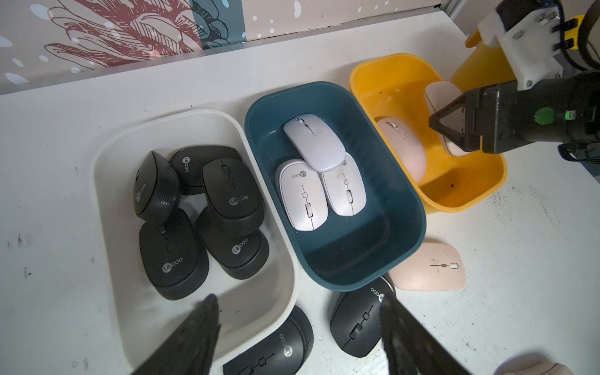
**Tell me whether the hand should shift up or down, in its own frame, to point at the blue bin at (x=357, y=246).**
For pointing at the blue bin at (x=357, y=246), the required vertical shift in the gripper's frame is down.

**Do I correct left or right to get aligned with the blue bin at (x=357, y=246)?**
My answer: right.

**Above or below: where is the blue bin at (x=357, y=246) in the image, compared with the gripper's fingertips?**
The blue bin at (x=357, y=246) appears above the gripper's fingertips in the image.

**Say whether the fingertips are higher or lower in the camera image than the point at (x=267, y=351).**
In the camera image, the fingertips appear higher than the point at (x=267, y=351).

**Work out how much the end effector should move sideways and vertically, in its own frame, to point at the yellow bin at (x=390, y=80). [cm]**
The sideways and vertical offset from the gripper's axis to the yellow bin at (x=390, y=80) is 17.1 centimetres right and 7.2 centimetres up.

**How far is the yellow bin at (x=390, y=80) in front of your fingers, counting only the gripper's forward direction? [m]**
It's 0.367 metres.

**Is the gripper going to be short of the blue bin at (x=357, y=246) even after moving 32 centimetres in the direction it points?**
no

